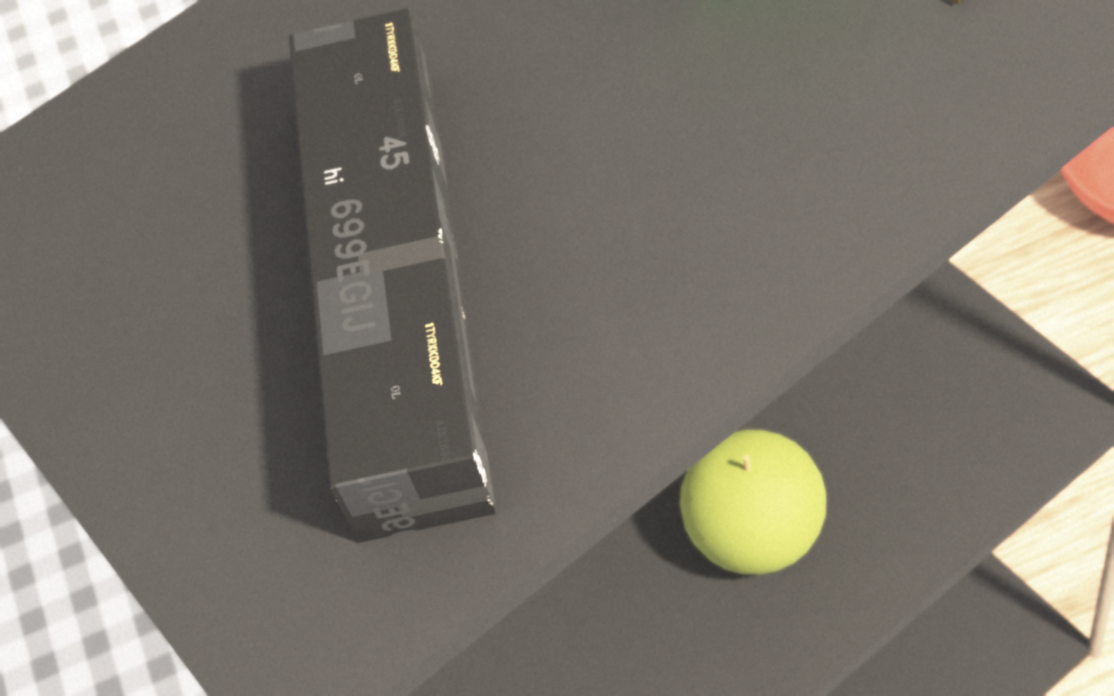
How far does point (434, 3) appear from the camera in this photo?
687 millimetres

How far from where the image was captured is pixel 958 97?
2.044 ft

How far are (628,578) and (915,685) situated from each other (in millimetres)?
293

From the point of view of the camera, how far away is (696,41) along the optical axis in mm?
656

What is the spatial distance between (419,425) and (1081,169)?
2.615ft

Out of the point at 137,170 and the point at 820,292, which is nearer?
the point at 820,292

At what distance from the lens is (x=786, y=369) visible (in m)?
0.57

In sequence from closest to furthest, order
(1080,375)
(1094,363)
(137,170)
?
(137,170) → (1080,375) → (1094,363)

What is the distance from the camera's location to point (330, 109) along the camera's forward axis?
61.7 cm

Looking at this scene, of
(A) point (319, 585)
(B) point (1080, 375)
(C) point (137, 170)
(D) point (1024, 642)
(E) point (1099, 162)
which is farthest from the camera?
(E) point (1099, 162)

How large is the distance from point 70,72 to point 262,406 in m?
1.87

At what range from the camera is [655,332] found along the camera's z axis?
1.938 feet

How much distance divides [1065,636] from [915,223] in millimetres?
529

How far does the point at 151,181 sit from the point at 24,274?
0.06 metres

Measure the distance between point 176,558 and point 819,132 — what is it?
255 mm

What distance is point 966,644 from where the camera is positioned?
3.476 feet

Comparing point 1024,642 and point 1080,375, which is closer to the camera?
point 1080,375

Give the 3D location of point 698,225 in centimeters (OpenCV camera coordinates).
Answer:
(4.7, -4.1, 61.1)

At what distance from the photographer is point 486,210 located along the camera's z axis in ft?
2.06

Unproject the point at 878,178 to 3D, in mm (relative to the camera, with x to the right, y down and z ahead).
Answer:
(107, -56, 610)

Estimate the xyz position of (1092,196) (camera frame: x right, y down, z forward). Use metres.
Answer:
(0.341, -0.097, 1.170)

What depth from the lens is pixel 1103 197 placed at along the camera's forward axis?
1218 mm
